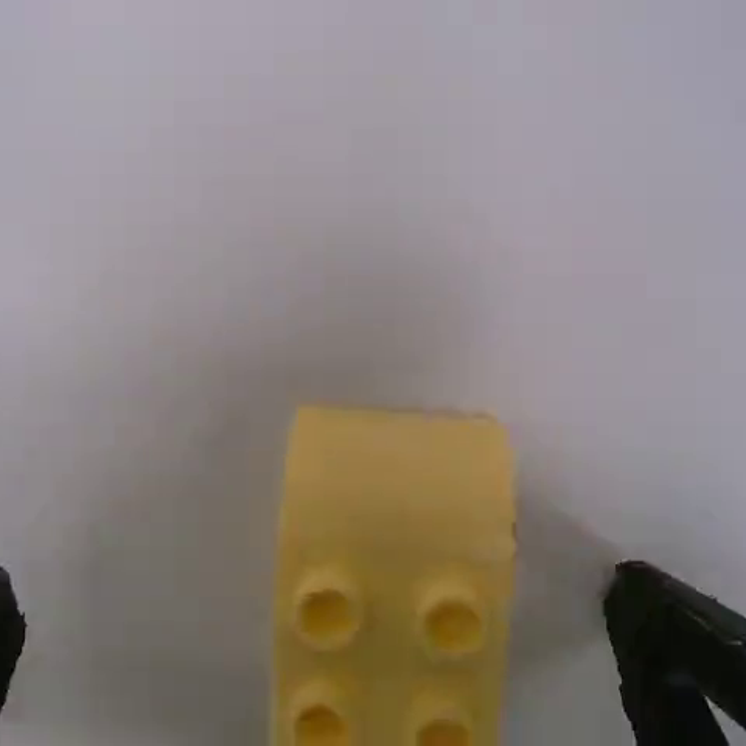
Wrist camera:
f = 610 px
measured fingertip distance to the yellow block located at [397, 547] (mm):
27
